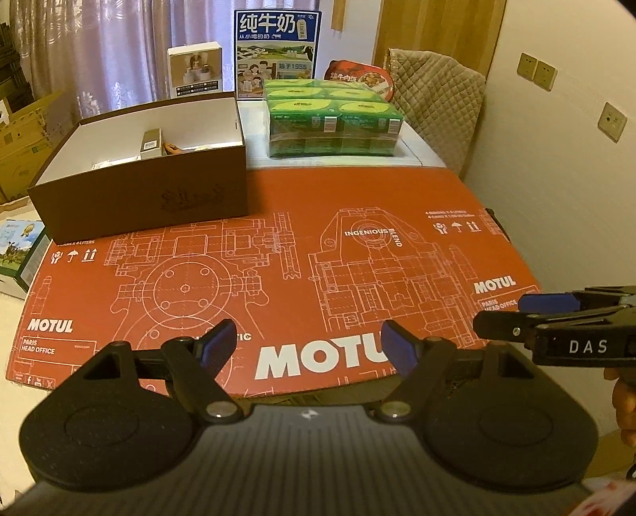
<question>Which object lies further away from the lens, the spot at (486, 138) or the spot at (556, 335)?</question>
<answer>spot at (486, 138)</answer>
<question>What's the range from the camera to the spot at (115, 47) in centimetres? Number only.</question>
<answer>109.0</answer>
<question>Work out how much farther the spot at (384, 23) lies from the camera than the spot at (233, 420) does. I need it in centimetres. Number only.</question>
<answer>64.1</answer>
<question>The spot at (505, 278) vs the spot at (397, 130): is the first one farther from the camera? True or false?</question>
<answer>False.</answer>
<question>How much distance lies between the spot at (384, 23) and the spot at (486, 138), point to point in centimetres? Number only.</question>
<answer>59.8</answer>
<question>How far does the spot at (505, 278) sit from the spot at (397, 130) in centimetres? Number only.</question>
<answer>35.2</answer>
